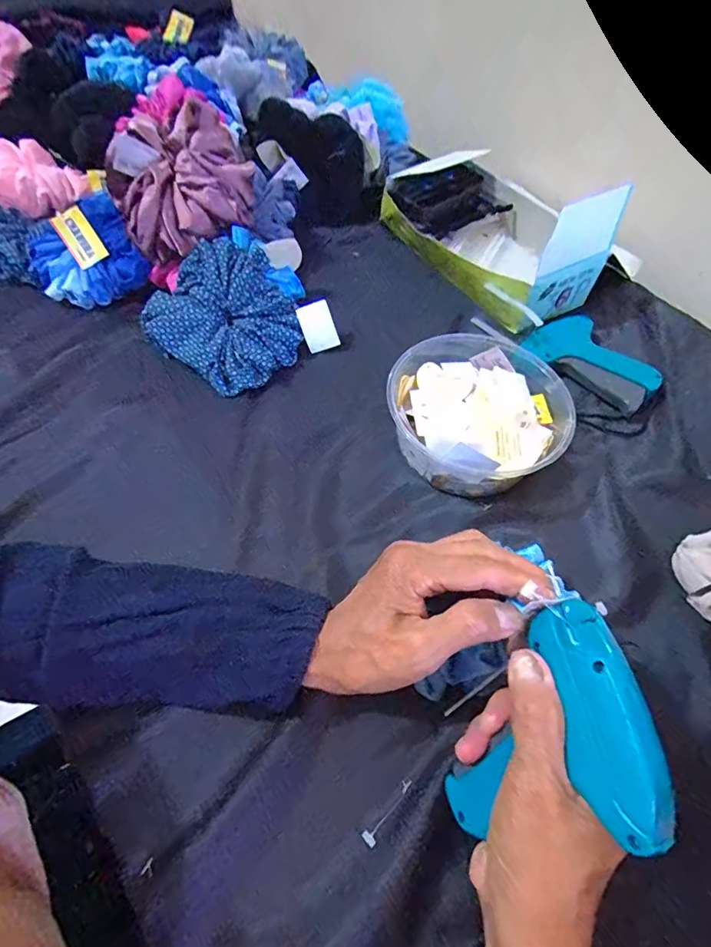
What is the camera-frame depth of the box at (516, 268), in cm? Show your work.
Edges: (379, 219), (612, 253)
True size parallel to the image plane ≈ 25.3 cm
Size in the image = √((612 − 379)² + (253 − 219)²) = 235 px
Focal length ≈ 470 px
Depth = focal length × true size ÷ size in the image = 470 × 25.3 ÷ 235 = 50.6 cm
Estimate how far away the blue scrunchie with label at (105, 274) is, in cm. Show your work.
Edges: (34, 279), (126, 231)
True size parallel to the image plane ≈ 10.5 cm
Size in the image = √((126 − 34)² + (279 − 231)²) = 104 px
Depth = focal length × true size ÷ size in the image = 470 × 10.5 ÷ 104 = 47.5 cm
